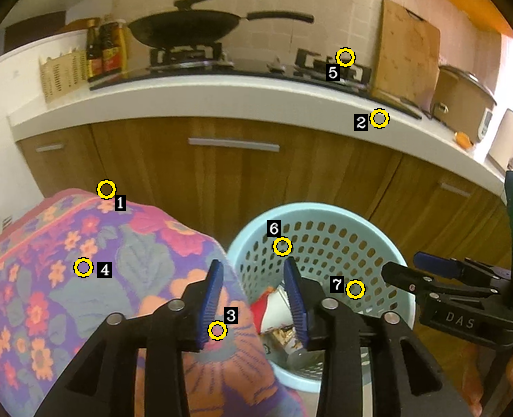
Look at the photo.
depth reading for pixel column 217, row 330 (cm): 13.4
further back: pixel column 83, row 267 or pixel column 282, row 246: pixel column 282, row 246
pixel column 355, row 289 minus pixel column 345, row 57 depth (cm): -27.5
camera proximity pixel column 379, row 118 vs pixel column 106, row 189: pixel column 379, row 118
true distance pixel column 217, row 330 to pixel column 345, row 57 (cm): 92.1
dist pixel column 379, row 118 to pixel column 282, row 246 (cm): 26.6
